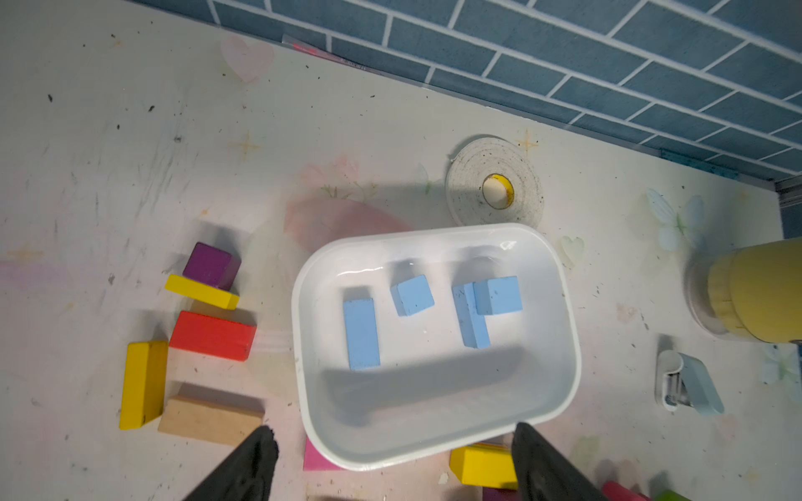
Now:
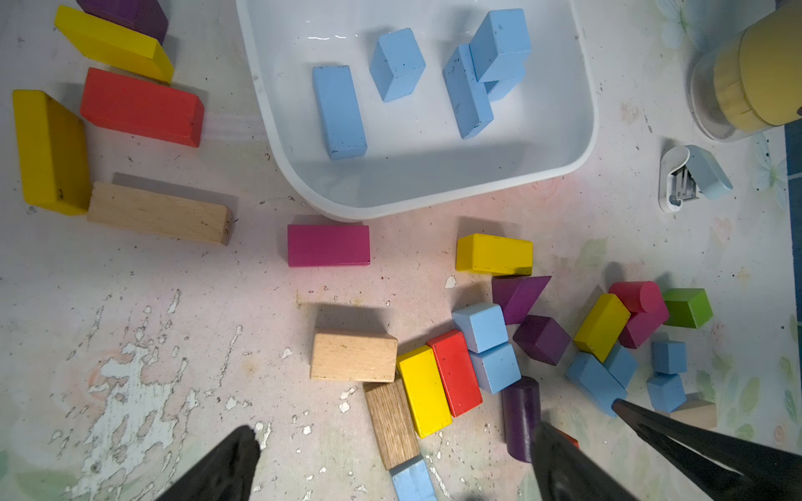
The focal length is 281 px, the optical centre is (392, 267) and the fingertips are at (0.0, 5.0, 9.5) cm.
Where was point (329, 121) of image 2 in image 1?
[352, 345]
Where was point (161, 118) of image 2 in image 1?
[223, 346]
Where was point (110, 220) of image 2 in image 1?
[174, 430]
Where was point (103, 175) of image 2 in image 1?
[174, 385]
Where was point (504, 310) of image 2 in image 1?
out of view
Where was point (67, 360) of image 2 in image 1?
out of view
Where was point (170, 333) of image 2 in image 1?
out of view
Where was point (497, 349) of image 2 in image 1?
out of view
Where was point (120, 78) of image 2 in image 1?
[201, 318]
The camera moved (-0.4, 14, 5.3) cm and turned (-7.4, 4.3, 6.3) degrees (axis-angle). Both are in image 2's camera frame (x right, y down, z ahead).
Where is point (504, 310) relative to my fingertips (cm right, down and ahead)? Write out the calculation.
Same point in image 1: out of view, so can't triangulate
Estimated depth ≈ 24.5 cm
Right of the camera ≈ 9.9 cm
Down from the camera ≈ 3.5 cm
From the fingertips = (right, down, depth) − fingertips = (9.9, 3.5, 24.5) − (0.0, 5.0, 9.5) = (9.9, -1.5, 15.0) cm
If I closed now, would that point be between the fingertips? no
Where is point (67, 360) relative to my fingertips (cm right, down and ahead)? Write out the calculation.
Same point in image 1: out of view, so can't triangulate
Estimated depth ≈ 17.2 cm
Right of the camera ≈ -20.0 cm
Down from the camera ≈ 5.2 cm
From the fingertips = (right, down, depth) − fingertips = (-20.0, 5.2, 17.2) − (0.0, 5.0, 9.5) = (-20.0, 0.2, 7.7) cm
If I closed now, would that point be between the fingertips? no
